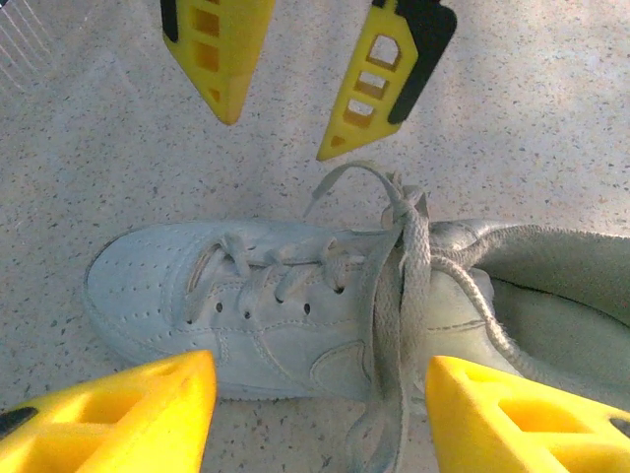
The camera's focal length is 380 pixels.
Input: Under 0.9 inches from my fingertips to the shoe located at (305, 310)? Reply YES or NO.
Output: NO
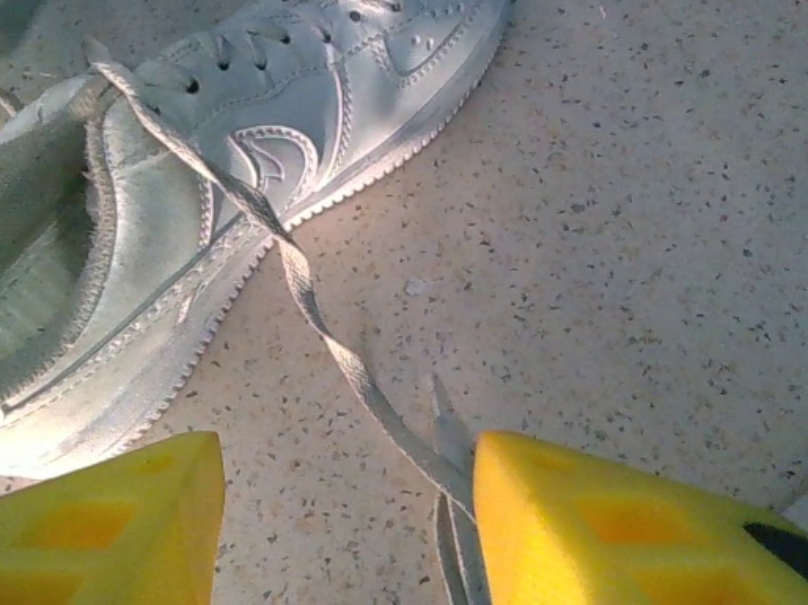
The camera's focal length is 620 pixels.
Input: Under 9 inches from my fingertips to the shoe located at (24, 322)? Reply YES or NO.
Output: YES
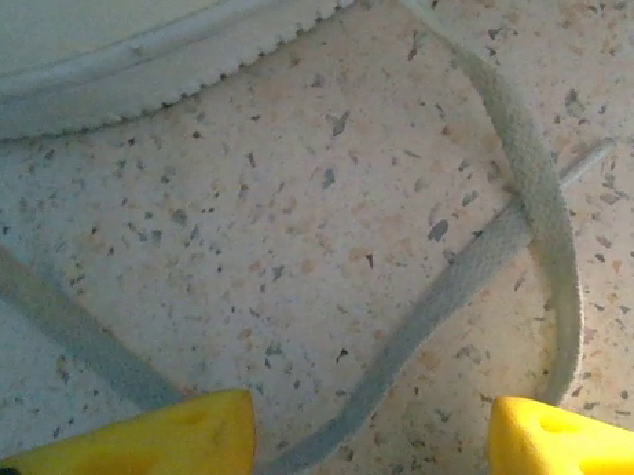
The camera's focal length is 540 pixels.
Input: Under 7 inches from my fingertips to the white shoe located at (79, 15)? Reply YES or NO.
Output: YES
